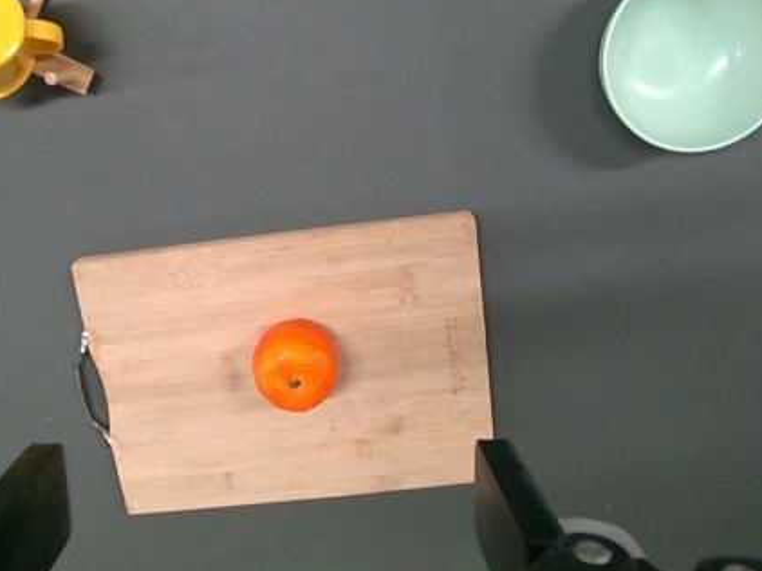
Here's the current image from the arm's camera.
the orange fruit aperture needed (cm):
6.5
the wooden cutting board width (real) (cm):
32.3
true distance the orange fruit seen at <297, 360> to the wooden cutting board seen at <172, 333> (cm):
12.1
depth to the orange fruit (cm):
52.9
